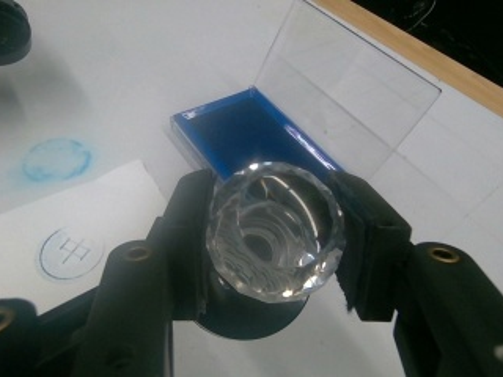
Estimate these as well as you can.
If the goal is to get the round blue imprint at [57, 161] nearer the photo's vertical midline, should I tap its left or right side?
left
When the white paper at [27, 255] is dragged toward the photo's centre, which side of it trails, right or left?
left
